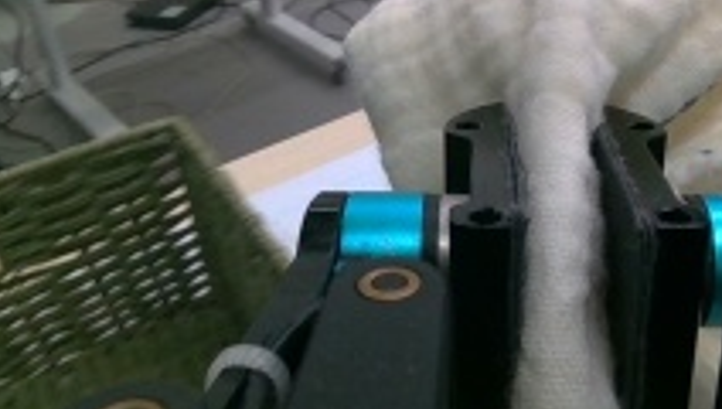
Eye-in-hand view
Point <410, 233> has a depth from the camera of 9 centimetres.
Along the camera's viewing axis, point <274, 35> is 210 centimetres out.
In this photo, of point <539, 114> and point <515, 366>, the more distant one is point <539, 114>.
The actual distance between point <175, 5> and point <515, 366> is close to 238 centimetres.
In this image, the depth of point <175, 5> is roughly 231 centimetres.
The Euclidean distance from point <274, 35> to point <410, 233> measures 209 centimetres.
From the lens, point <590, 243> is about 9 centimetres away.
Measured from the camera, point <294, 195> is 51 centimetres away.
